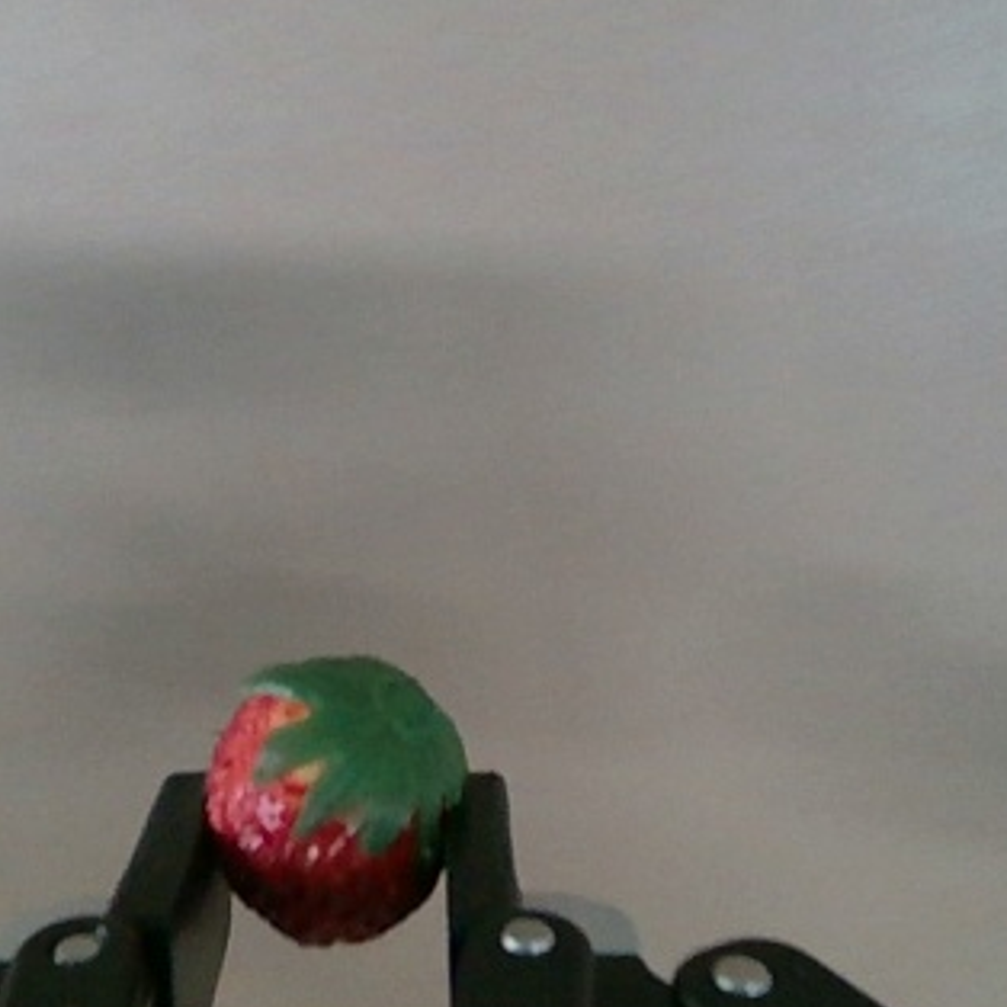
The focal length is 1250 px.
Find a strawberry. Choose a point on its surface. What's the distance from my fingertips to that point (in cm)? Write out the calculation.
Where the fingertips would meet: at (333, 838), depth ≈ 16.4 cm
Strawberry: at (338, 764), depth ≈ 13.4 cm
Forward = object depth − fingertip depth = 13.4 − 16.4 = -3.0 cm
Right of the fingertips ≈ 0.2 cm
Down from the fingertips ≈ -1.9 cm
Total distance = √(forward² + right² + down²) = √((-3.0)² + 0.2² + (-1.9)²) = 3.6 cm
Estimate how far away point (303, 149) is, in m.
0.265
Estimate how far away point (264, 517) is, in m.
0.279
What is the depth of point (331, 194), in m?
0.265
